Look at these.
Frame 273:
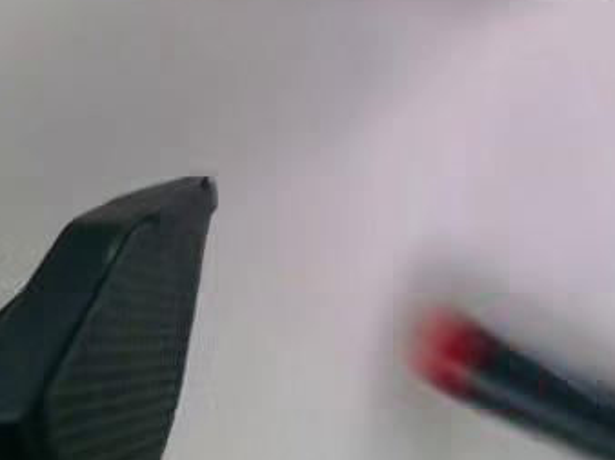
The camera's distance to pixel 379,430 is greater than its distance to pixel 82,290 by 95 mm.
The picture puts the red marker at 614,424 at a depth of 168 mm.
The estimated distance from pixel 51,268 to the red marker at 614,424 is 143 mm.
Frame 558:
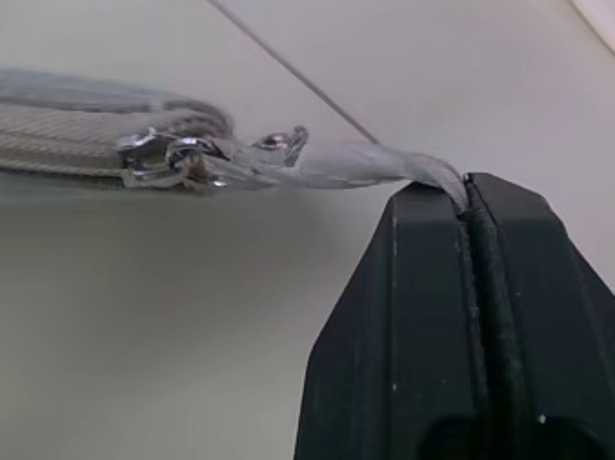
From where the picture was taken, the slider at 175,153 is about 100 mm away.
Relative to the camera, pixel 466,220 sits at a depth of 80 mm.
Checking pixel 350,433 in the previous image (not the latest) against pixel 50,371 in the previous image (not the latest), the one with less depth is pixel 50,371 in the previous image (not the latest).
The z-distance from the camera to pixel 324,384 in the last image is 63 mm.
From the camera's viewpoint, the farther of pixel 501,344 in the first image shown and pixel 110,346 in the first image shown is pixel 501,344 in the first image shown.
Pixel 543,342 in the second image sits 62 mm from the camera.
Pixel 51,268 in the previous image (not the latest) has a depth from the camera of 72 mm.
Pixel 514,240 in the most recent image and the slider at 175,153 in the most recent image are 49 mm apart.
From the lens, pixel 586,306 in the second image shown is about 65 mm away.
